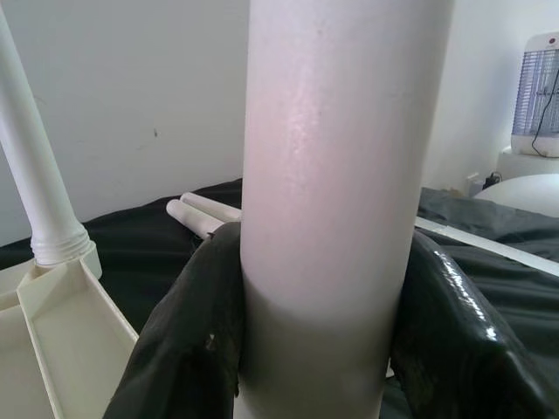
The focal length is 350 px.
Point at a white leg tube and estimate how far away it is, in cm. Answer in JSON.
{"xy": [344, 73], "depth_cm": 5.6}
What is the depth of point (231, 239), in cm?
7.6
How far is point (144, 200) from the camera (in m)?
0.558
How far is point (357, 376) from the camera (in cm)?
6.9
